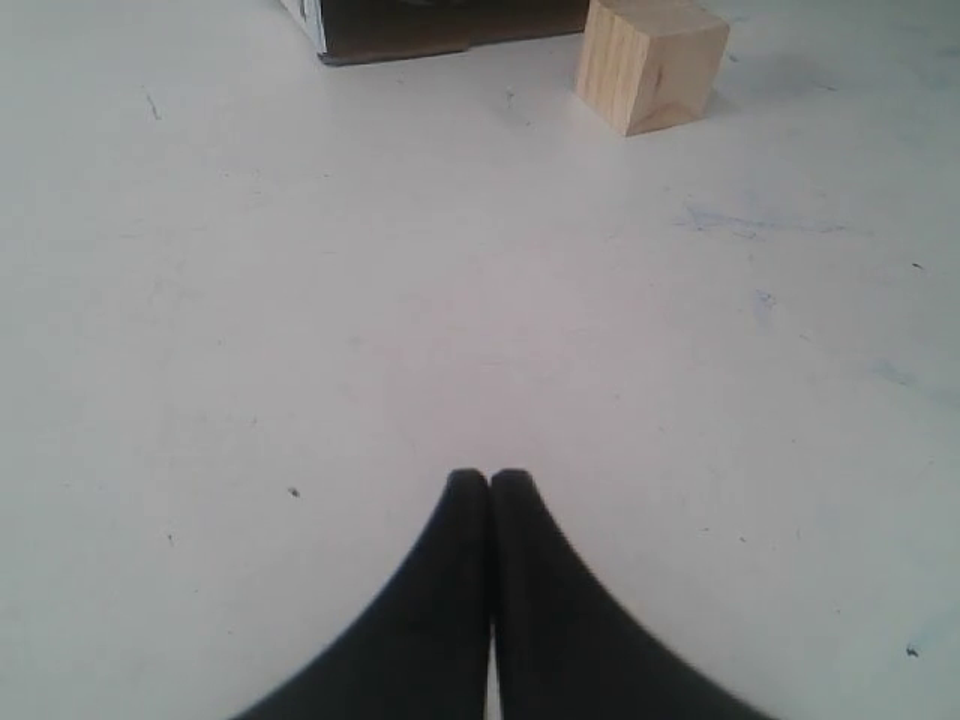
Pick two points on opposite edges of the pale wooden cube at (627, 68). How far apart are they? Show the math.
Real span ~ 8.4 cm
Opposite edges: (578, 68), (719, 68)
Span in the image = 719 - 578 = 141 px
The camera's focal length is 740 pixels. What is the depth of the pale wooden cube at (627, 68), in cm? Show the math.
Depth = focal length * real span / span in the image = 740 * 8.4 / 141 = 44.1 cm
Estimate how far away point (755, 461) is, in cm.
27.8
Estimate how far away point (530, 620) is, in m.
0.075
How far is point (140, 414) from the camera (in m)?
0.270
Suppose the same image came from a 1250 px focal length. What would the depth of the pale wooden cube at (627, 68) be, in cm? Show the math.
Depth = focal length * real span / span in the image = 1250 * 8.4 / 141 = 74.5 cm
